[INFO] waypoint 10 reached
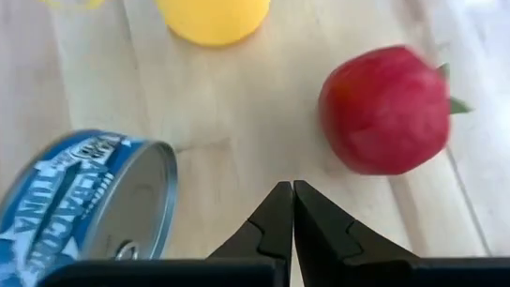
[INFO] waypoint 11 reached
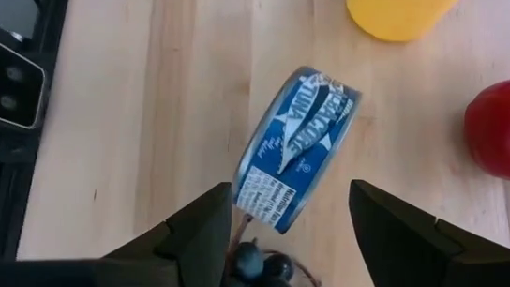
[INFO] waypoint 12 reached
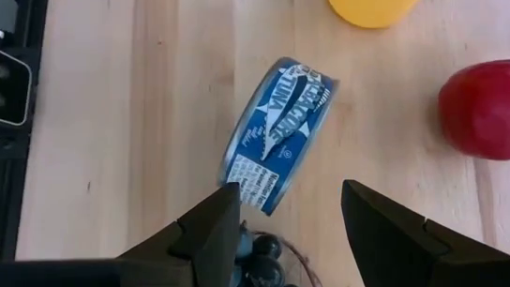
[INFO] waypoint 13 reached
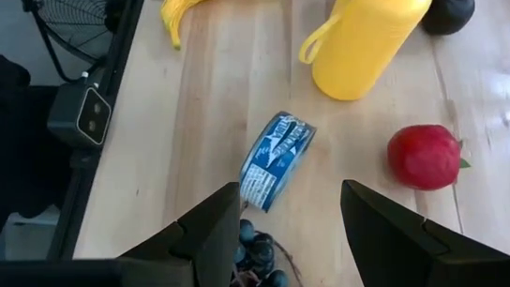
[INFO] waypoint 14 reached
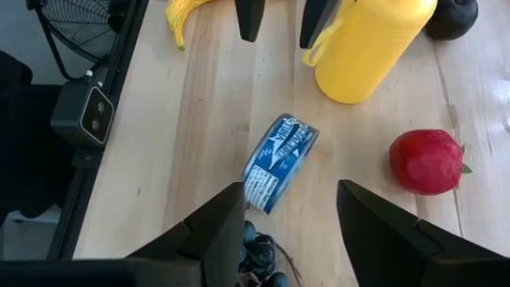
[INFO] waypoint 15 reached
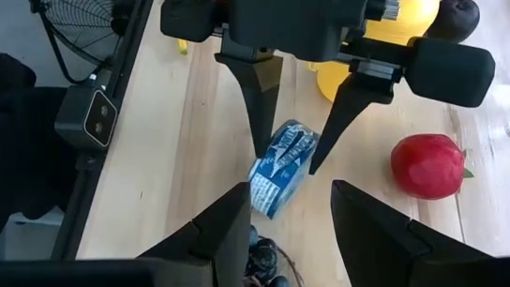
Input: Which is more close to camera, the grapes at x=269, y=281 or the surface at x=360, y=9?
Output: The grapes at x=269, y=281 and the surface at x=360, y=9 differ in depth, and the closer of them is the surface at x=360, y=9.
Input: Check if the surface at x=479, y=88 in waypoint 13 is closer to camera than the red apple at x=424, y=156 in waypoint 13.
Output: No
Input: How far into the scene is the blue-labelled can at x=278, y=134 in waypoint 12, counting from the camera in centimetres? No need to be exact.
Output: The blue-labelled can at x=278, y=134 in waypoint 12 sits 14 cm from the camera.
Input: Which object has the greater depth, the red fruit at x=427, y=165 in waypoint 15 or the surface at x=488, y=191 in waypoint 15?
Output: Of the red fruit at x=427, y=165 in waypoint 15 and the surface at x=488, y=191 in waypoint 15, the one farther from the camera is the surface at x=488, y=191 in waypoint 15.
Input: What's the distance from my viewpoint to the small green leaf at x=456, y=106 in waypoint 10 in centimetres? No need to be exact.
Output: By my estimate, the small green leaf at x=456, y=106 in waypoint 10 is 19 cm from the camera.
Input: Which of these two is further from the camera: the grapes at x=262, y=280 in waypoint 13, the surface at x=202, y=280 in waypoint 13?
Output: In terms of distance to the camera, between the grapes at x=262, y=280 in waypoint 13 and the surface at x=202, y=280 in waypoint 13 the larger belongs to the grapes at x=262, y=280 in waypoint 13.
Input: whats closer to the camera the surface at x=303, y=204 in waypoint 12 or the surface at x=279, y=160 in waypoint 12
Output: In the depth comparison of the surface at x=303, y=204 in waypoint 12 and the surface at x=279, y=160 in waypoint 12, the closer one is the surface at x=279, y=160 in waypoint 12.
